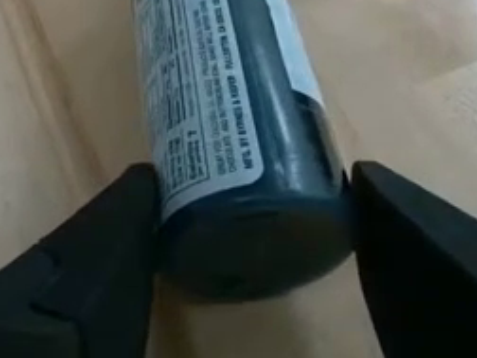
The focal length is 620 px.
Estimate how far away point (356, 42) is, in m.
0.16
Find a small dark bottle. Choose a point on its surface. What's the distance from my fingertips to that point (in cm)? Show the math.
Where the fingertips would meet: pixel (270, 197), depth ≈ 10.9 cm
Small dark bottle: pixel (256, 209), depth ≈ 9.3 cm
Ahead = object depth − fingertip depth = 9.3 − 10.9 = -1.6 cm
Right of the fingertips ≈ -0.4 cm
Down from the fingertips ≈ -0.1 cm
Distance = √(ahead² + right² + down²) = √((-1.6)² + (-0.4)² + (-0.1)²) = 1.7 cm
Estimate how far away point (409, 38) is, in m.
0.16
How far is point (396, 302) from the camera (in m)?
0.09
